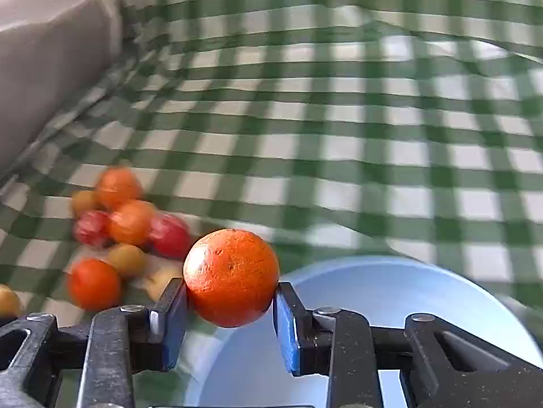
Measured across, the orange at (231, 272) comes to 2.9 cm.
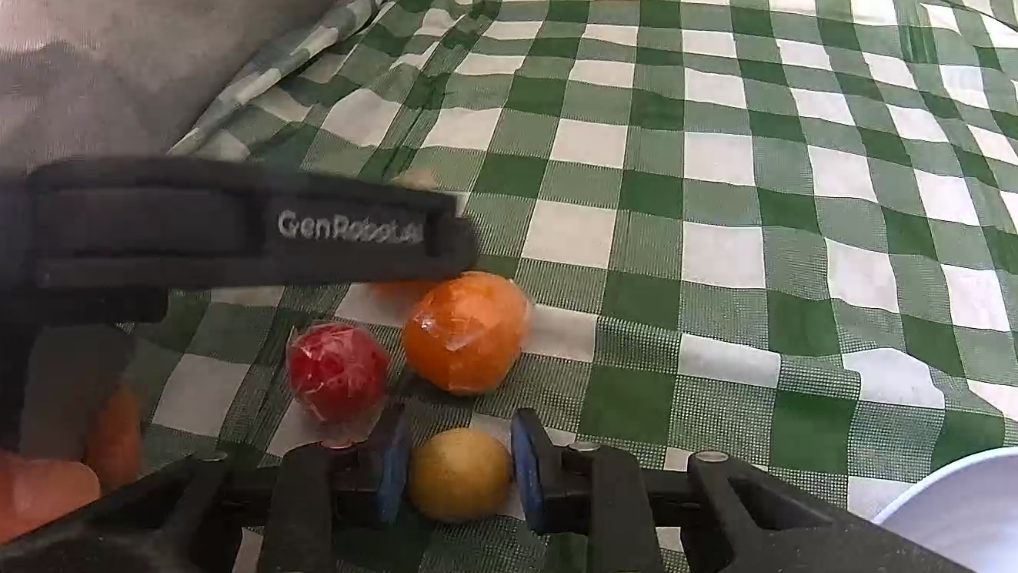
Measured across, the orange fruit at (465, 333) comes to 3.5 cm.
